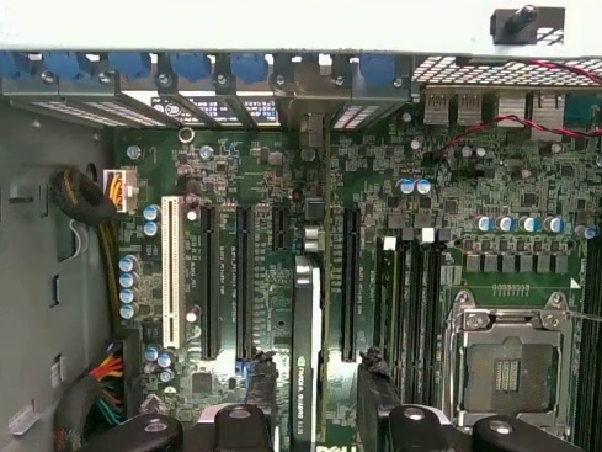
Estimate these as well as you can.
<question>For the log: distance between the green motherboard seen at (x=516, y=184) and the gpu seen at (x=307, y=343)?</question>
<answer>It comes to 158 millimetres.</answer>
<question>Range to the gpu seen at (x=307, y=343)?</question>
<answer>Somewhere near 214 millimetres.</answer>
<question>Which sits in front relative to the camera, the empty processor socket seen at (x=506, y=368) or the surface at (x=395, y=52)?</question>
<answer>The surface at (x=395, y=52) is the nearer one.</answer>
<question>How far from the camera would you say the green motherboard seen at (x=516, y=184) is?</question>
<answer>Maybe 281 millimetres.</answer>
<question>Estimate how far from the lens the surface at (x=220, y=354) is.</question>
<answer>Looks like 287 millimetres.</answer>
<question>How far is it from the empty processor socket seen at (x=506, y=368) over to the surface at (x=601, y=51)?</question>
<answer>I'd say 212 millimetres.</answer>
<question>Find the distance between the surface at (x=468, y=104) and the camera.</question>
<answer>The camera is 261 millimetres from the surface at (x=468, y=104).</answer>
